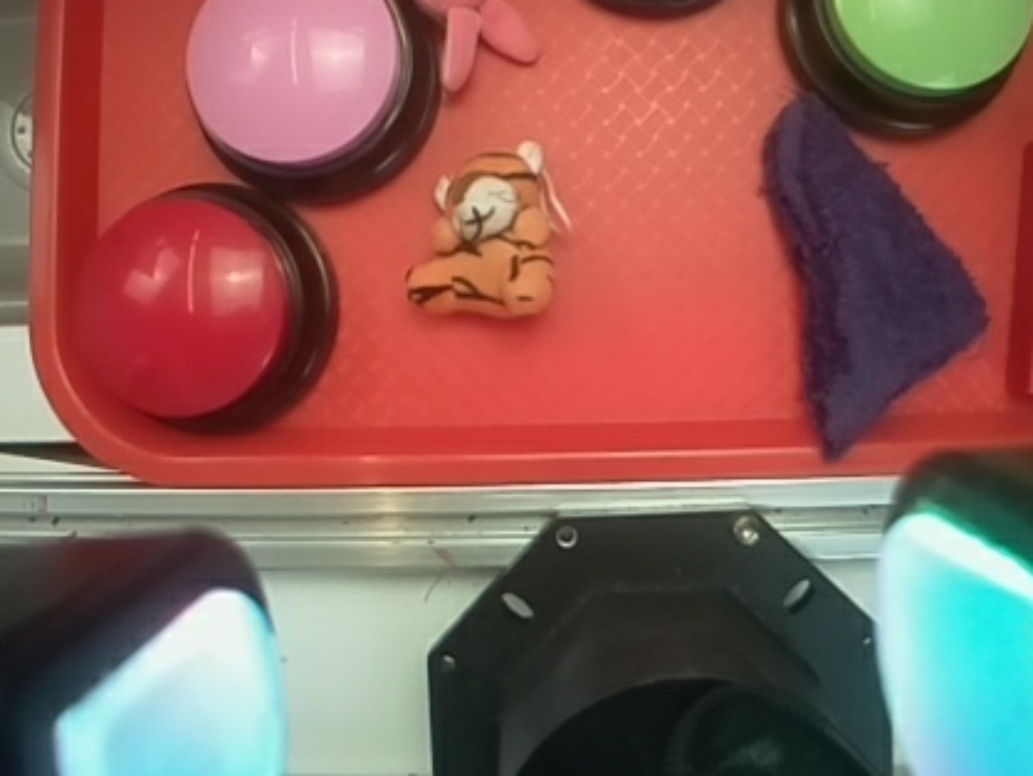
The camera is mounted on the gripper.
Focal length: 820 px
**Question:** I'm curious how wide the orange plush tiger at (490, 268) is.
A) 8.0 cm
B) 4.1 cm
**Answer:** B)

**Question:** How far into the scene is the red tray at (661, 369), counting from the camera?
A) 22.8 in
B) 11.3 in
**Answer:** B)

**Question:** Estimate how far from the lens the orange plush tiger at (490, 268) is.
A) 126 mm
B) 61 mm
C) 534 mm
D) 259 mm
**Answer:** D)

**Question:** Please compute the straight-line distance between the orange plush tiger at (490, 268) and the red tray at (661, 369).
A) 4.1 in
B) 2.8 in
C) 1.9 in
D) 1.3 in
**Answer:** B)

